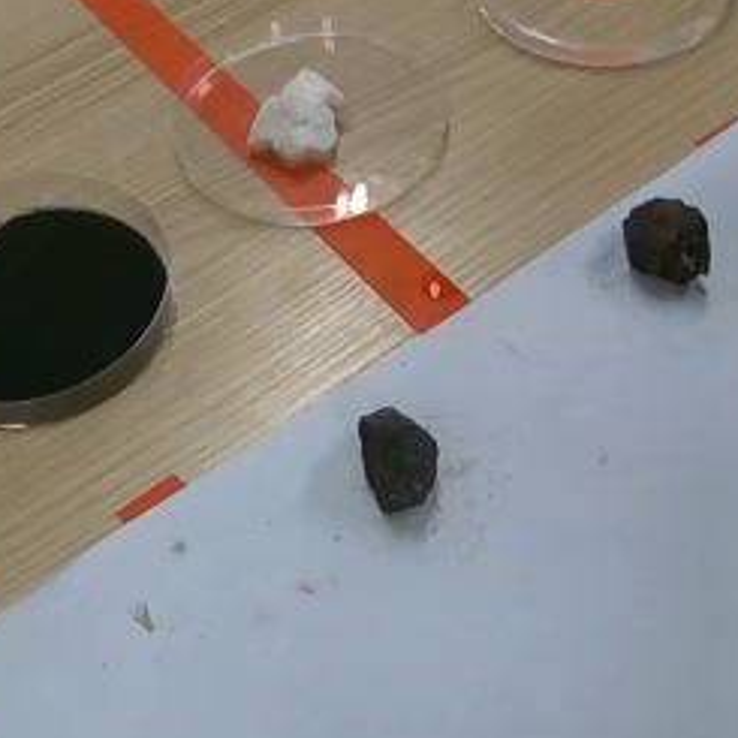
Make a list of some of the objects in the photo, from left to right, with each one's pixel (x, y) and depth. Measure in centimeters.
- white chunk: [299, 125], 38.4 cm
- petri dish: [396, 112], 40.2 cm
- dark brown rock: [399, 456], 30.8 cm
- dark brown rock: [664, 239], 33.9 cm

